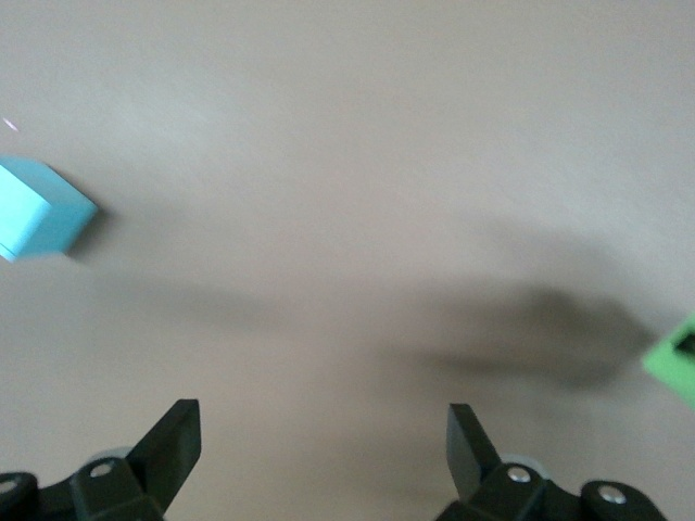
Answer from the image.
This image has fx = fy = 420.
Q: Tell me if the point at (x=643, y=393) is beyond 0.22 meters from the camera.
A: yes
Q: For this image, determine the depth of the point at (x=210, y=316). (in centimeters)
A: It's roughly 39.6 centimeters from the lens.
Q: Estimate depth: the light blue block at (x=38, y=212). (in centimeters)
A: 32.9 centimeters.
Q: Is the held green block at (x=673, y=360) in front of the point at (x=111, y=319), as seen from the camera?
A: yes
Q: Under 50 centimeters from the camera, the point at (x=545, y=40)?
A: yes
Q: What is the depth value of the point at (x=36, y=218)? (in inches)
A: Approximately 13.0 inches.
